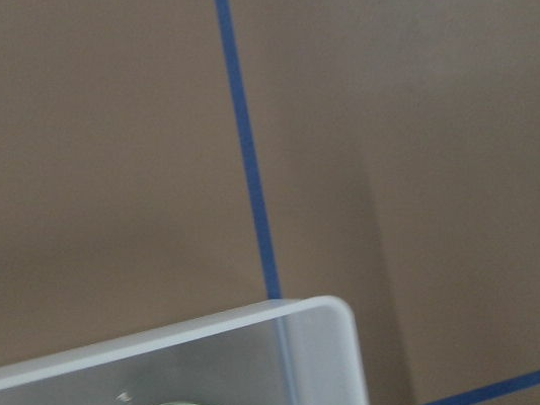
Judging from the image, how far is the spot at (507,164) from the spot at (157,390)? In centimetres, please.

~29.1cm.

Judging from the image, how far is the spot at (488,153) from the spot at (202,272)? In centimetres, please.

~22.5cm.

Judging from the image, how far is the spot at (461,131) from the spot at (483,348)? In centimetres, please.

~15.6cm.

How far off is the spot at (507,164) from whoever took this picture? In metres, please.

~0.355m.

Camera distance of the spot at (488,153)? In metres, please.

~0.352m.

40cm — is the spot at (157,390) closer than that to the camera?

Yes.

